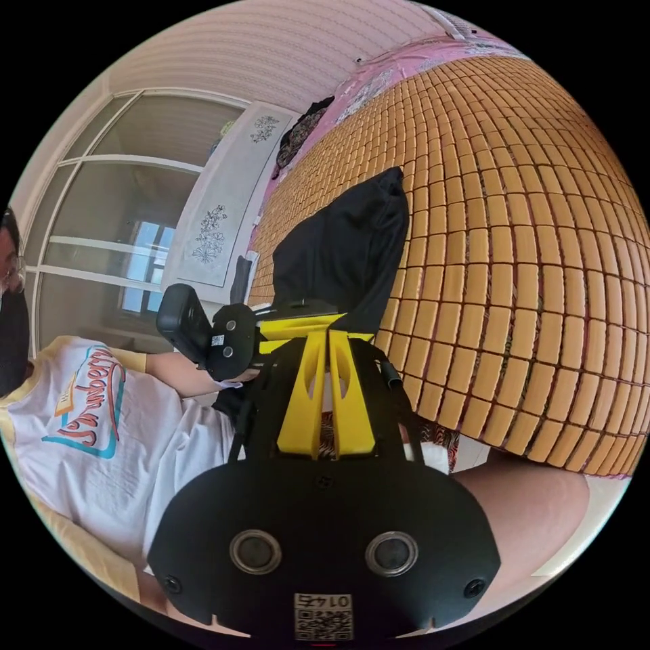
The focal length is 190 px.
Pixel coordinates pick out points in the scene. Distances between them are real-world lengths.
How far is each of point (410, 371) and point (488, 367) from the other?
7.9cm

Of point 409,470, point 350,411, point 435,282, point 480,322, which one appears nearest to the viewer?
point 409,470

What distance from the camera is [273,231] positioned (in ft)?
2.411

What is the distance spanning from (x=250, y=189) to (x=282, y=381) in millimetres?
1530

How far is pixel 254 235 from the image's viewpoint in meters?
1.111

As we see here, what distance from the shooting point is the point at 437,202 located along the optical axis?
0.172 m

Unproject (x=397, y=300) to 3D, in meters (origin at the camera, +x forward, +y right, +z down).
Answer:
(0.211, 0.084, -0.034)

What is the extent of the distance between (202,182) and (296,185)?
942 mm

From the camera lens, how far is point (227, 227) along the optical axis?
1.081 meters

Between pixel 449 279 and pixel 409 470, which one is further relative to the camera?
pixel 449 279

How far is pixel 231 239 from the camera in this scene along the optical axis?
1.111m

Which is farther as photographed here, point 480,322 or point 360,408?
point 480,322

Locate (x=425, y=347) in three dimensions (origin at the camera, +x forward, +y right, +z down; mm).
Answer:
(174, 100, 18)

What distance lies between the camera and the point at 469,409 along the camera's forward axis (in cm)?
12.8

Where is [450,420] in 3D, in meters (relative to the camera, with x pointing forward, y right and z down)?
(0.139, 0.114, 0.082)

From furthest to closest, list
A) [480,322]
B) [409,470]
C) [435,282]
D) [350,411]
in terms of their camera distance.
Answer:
1. [435,282]
2. [480,322]
3. [350,411]
4. [409,470]

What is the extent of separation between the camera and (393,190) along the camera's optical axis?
0.712ft

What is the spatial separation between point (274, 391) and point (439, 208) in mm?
247

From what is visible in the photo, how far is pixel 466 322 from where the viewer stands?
143mm

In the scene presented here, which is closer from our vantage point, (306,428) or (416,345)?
(306,428)

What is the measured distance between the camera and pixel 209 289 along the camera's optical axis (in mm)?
1111

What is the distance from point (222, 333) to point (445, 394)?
0.719 ft

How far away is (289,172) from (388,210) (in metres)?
0.957
